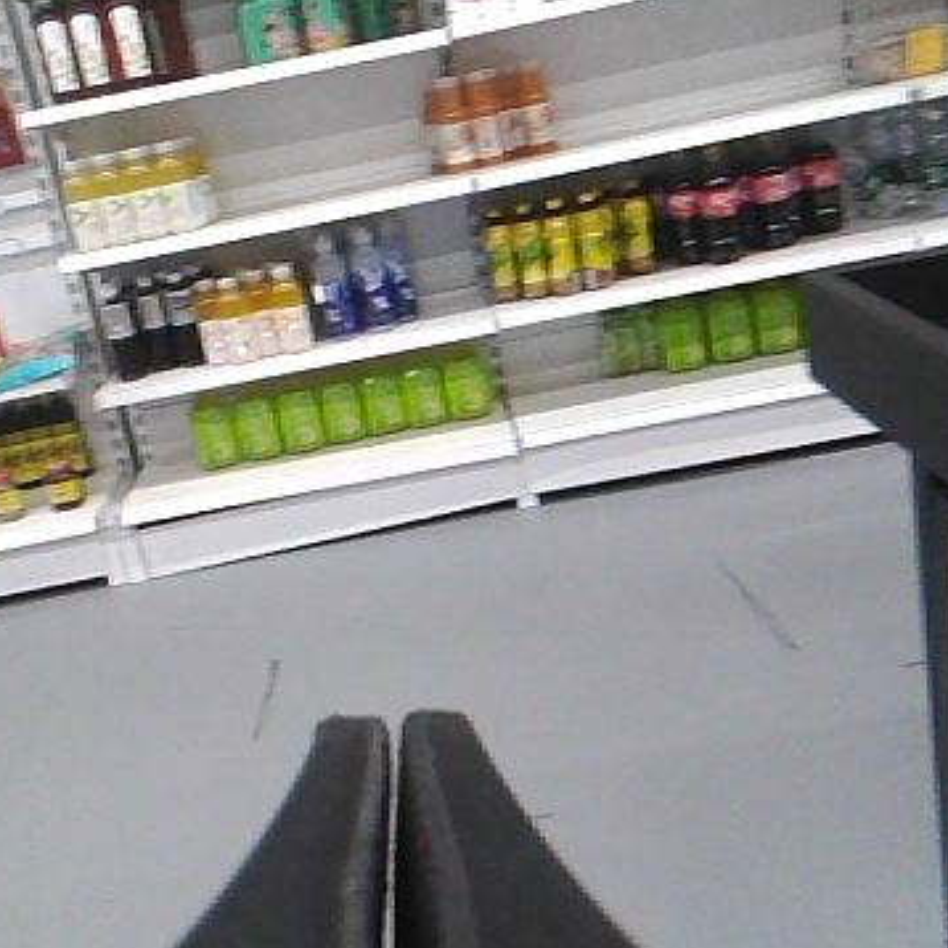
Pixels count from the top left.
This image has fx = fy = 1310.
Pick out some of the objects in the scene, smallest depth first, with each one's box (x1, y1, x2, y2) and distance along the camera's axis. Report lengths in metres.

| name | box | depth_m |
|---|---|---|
| white store shelf | [117, 418, 516, 527] | 2.844 |
| green bottle | [704, 289, 757, 363] | 2.961 |
| green bottle | [657, 299, 710, 373] | 2.970 |

